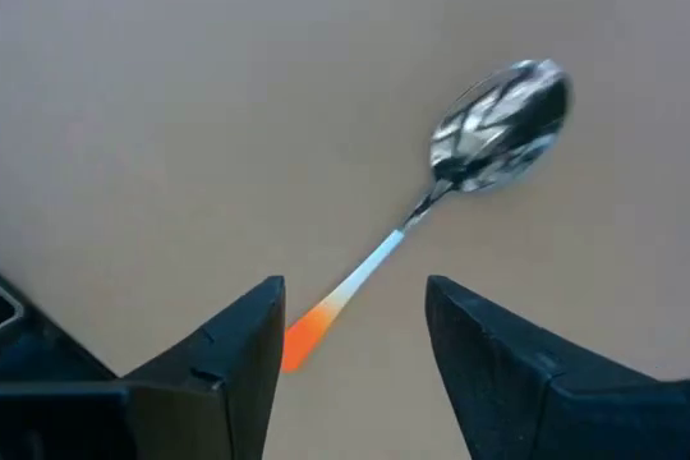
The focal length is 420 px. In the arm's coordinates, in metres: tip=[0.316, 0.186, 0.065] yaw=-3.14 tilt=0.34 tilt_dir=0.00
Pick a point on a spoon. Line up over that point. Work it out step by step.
Spoon: at (456, 166)
Where the gripper would land: (412, 211)
Offset right in the picture ~ 0.017 m
Offset up in the picture ~ 0.022 m
Picture right, in the arm's axes = (cos(yaw), sin(yaw)) = (cos(-3.14), sin(-3.14)) = (-1.000, -0.002)
Picture up, in the arm's axes = (-sin(yaw), cos(yaw)) = (0.002, -1.000)
Move = offset right * picture right + offset up * picture up = 0.017 * (-1.000, -0.002) + 0.022 * (0.002, -1.000) = (-0.017, -0.022) m
New position = tip + move = (0.316, 0.186) + (-0.017, -0.022) = (0.299, 0.164) m
Length of the move = sqrt((-0.017)**2 + (-0.022)**2) = 0.028 m
Lined up already (within 0.02 m)? 0.028 >= 0.02, so no
